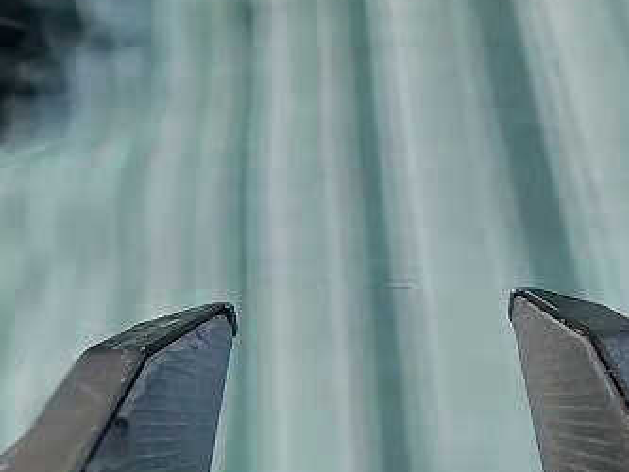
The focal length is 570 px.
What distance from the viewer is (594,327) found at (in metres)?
0.072

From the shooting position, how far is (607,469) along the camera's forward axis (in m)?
0.063

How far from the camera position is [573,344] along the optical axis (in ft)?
0.237

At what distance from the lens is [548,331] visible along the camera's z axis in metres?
0.081

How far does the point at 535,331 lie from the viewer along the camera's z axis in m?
0.087

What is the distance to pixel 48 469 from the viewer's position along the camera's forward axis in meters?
0.057

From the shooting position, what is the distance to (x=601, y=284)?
0.226 metres
